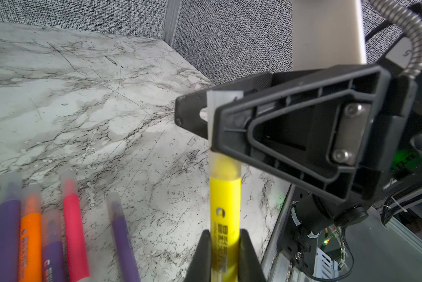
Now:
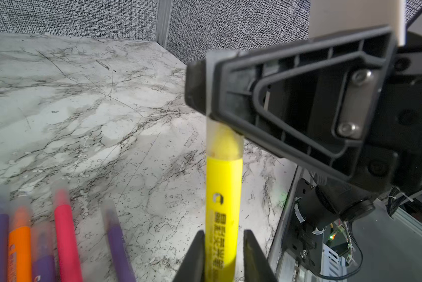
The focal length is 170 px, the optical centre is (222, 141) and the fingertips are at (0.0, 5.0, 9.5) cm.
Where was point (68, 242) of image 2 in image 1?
[76, 231]
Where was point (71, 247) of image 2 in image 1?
[78, 235]
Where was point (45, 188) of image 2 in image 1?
[54, 177]
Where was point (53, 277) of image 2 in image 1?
[61, 262]
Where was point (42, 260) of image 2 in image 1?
[51, 245]
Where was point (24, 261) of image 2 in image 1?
[35, 245]
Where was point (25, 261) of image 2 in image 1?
[35, 245]
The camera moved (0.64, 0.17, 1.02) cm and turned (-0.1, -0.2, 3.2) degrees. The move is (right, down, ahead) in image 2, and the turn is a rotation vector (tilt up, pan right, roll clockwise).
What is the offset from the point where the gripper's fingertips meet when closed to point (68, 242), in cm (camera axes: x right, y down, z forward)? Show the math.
Same point in image 1: (76, 231)
Lens distortion: small
Corrected for the turn = (76, 231) rotated by (0.1, 0.2, -3.2) degrees = (82, 238)
Disparity in x = 82 − 68 = 14 px
Pixels from centre = 82 − 222 = -140 px
Depth = (focal length × move right − pixels from centre × move ahead) ÷ disparity = (170 × 0.64 − (-140) × 1.02) ÷ 14 = (108.8 − (-142.8)) ÷ 14 = 251.6 ÷ 14 = 18.0 cm
Right of the camera ≈ -16.4 cm
Down from the camera ≈ 10.0 cm
Offset = (right, down, depth) − fingertips = (-16.4, 10.0, 18.0) − (0.0, 5.0, 9.5) = (-16.4, 5.0, 8.5) cm
If I closed now, would that point be between the fingertips? no
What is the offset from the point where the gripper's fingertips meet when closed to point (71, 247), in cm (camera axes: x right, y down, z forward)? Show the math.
Same point in image 1: (78, 235)
Lens distortion: small
Corrected for the turn = (78, 235) rotated by (0.1, 0.2, -3.2) degrees = (85, 242)
Disparity in x = 85 − 71 = 14 px
Pixels from centre = 85 − 222 = -137 px
Depth = (focal length × move right − pixels from centre × move ahead) ÷ disparity = (170 × 0.64 − (-137) × 1.02) ÷ 14 = (108.8 − (-139.74)) ÷ 14 = 248.54 ÷ 14 = 17.8 cm
Right of the camera ≈ -15.9 cm
Down from the camera ≈ 10.4 cm
Offset = (right, down, depth) − fingertips = (-15.9, 10.4, 17.8) − (0.0, 5.0, 9.5) = (-15.9, 5.4, 8.3) cm
If I closed now, would that point be between the fingertips? no
